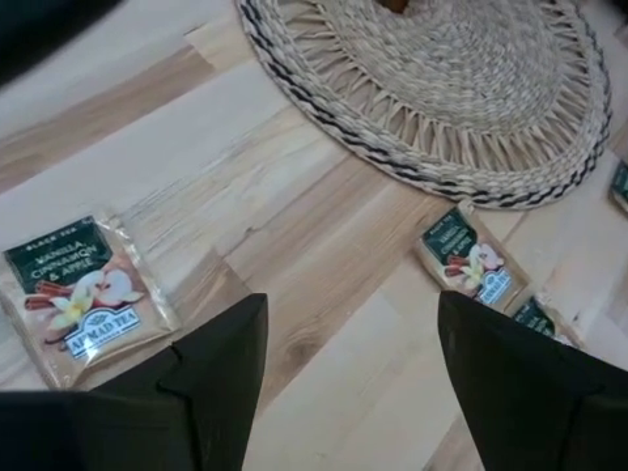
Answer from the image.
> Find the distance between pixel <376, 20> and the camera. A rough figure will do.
approx. 35 cm
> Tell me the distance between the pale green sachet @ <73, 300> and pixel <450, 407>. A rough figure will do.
approx. 22 cm
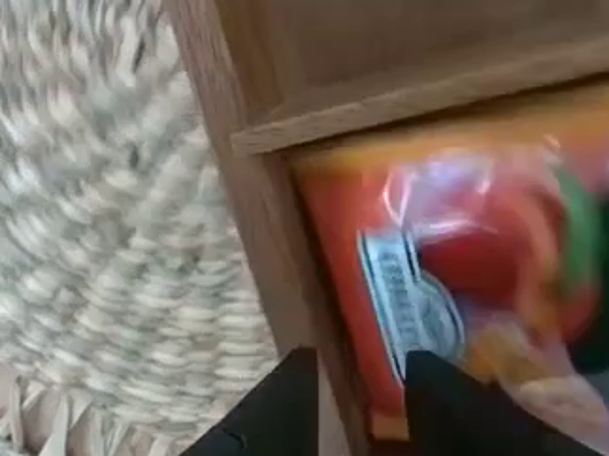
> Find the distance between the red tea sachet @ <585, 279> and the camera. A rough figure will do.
approx. 10 cm
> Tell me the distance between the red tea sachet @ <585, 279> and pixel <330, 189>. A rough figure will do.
approx. 5 cm
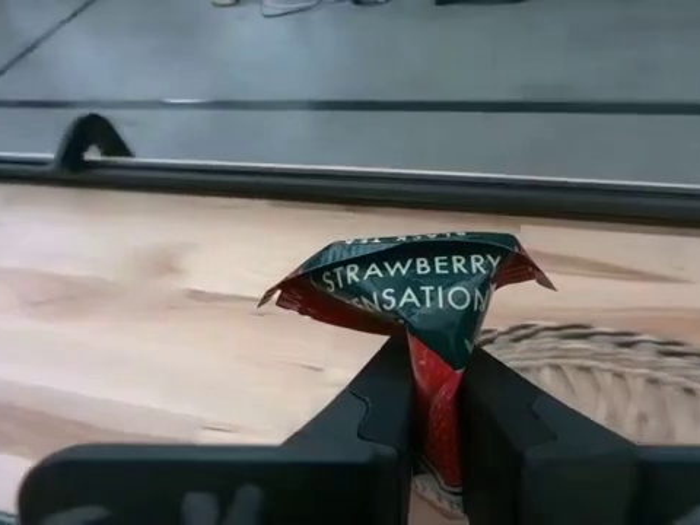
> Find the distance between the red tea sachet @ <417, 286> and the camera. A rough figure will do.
approx. 9 cm
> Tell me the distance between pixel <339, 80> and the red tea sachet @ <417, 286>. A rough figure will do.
approx. 222 cm
